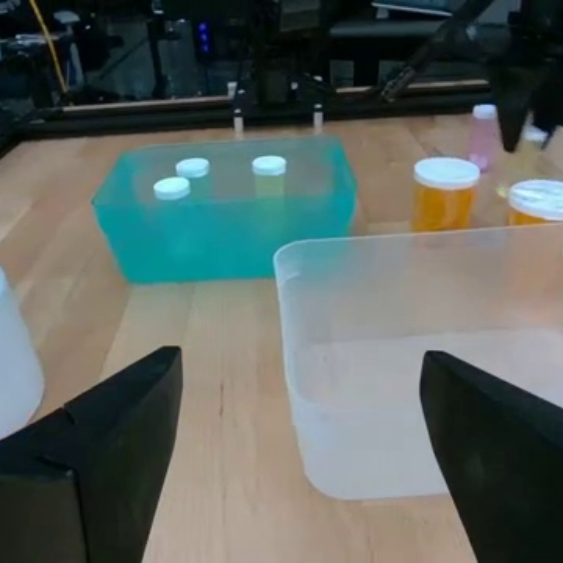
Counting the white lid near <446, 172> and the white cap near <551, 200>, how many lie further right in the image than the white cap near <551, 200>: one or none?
none
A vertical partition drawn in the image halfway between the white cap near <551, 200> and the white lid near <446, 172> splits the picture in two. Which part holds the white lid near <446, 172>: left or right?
left
